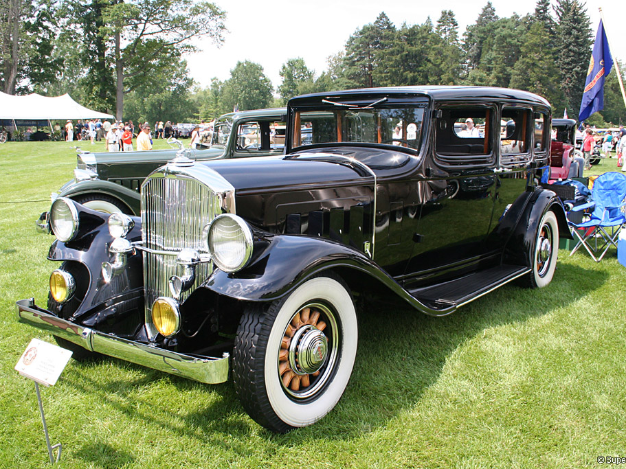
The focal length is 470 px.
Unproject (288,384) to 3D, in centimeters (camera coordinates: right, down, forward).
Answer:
(-13, 84, 265)

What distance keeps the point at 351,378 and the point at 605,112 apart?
8861 centimetres

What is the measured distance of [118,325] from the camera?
3032mm

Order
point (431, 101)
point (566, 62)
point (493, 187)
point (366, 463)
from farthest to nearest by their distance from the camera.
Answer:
1. point (566, 62)
2. point (493, 187)
3. point (431, 101)
4. point (366, 463)

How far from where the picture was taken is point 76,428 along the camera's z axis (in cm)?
270

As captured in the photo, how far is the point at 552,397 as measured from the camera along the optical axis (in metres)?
2.98

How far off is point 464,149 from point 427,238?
929 mm

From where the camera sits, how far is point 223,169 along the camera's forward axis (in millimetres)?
2892

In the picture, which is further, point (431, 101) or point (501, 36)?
point (501, 36)

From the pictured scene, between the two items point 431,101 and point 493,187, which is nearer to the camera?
point 431,101

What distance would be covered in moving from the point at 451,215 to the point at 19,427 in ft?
11.2

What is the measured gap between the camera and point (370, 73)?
245ft

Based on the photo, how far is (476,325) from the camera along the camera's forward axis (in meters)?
4.11

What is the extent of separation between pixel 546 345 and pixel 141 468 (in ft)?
9.84

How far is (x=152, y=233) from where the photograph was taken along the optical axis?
9.92 ft

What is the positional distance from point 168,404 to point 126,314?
63 centimetres

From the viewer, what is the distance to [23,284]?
5037 millimetres

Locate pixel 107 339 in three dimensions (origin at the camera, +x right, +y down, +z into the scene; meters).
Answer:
(-1.07, 0.55, 2.47)

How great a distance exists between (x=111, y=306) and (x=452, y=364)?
2.37 metres

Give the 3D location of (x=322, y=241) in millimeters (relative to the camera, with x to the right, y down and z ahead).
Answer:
(55, 39, 2705)

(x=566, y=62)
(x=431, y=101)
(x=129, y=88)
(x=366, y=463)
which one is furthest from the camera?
(x=566, y=62)

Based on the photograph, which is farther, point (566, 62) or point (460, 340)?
point (566, 62)

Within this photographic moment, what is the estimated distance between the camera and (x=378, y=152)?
387 centimetres
